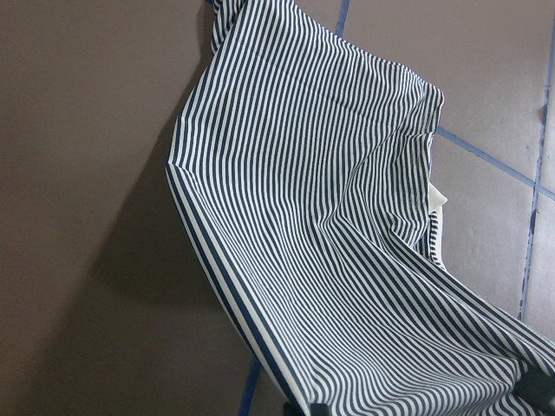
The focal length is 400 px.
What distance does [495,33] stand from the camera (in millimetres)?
585

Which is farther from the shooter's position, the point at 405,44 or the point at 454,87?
the point at 454,87

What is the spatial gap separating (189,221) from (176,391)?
0.15 metres

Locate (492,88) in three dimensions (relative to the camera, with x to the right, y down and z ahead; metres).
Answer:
(0.304, -0.173, 0.571)

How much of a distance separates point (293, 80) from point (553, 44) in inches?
20.83

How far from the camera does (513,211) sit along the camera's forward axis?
572 millimetres

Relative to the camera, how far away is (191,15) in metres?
0.37

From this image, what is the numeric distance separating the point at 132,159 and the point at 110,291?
0.11 metres

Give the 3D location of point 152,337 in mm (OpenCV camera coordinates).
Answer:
(-104, 105, 332)

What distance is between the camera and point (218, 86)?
0.36 metres

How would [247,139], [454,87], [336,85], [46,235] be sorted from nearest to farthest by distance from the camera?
[46,235], [247,139], [336,85], [454,87]

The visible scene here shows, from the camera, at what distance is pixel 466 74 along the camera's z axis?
547 millimetres

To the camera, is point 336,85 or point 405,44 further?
point 405,44

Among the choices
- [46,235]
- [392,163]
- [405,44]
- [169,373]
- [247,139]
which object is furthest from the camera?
[405,44]

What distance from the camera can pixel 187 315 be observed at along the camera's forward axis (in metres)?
0.35

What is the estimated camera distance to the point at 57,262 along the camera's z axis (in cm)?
30.6

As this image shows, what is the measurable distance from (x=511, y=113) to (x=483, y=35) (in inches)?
4.68

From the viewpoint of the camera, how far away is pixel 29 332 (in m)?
0.29

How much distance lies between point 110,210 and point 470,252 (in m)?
0.44

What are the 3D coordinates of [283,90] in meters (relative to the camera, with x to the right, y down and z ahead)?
(0.005, -0.116, 0.389)

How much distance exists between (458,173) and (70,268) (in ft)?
1.50

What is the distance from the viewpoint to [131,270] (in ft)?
1.08
